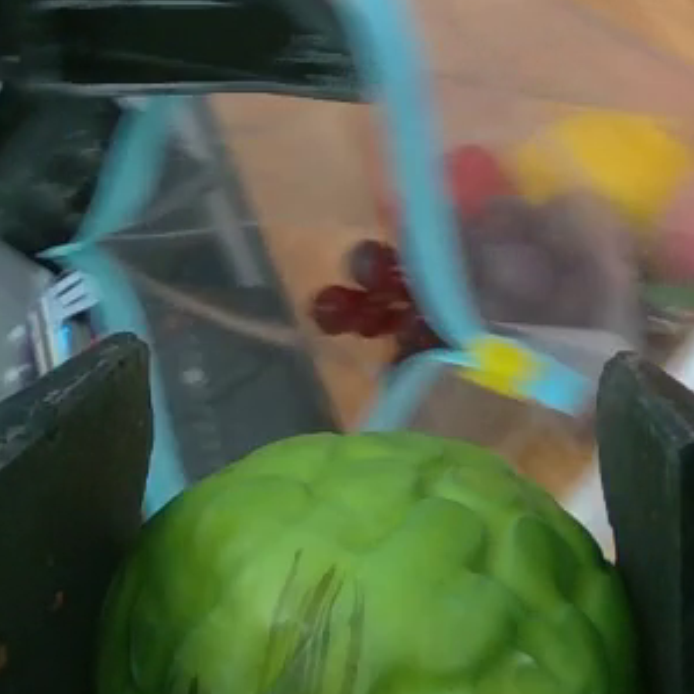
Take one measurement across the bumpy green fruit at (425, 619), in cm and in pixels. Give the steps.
Actual span ~ 5.8 cm
Opposite edges: (103, 619), (630, 619)
Apparent span = 630 - 103 = 527 px
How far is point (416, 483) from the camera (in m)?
0.107
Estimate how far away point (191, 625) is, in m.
0.098
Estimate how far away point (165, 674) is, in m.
0.098
